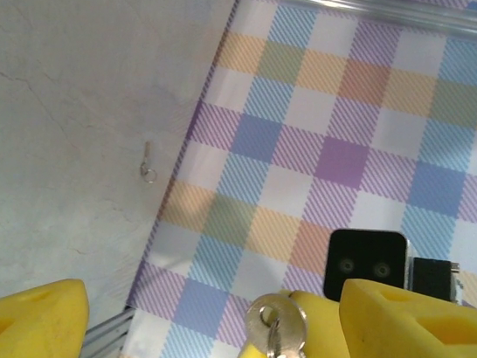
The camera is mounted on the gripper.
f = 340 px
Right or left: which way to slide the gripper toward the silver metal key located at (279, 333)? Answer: Right for the silver metal key located at (279, 333).
